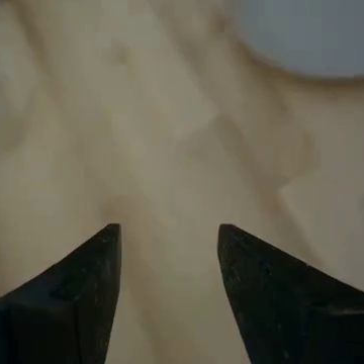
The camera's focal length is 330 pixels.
**To line the hand up with the grey plate at (346, 35), how far left or right, and how far up or down (cm)? No need to be exact. Write numbers in words.**
right fifteen centimetres / up eight centimetres

**How far to go forward till I'm level with the grey plate at (346, 35) (cm)? No need to be exact. Write numbers in words.**
twenty centimetres

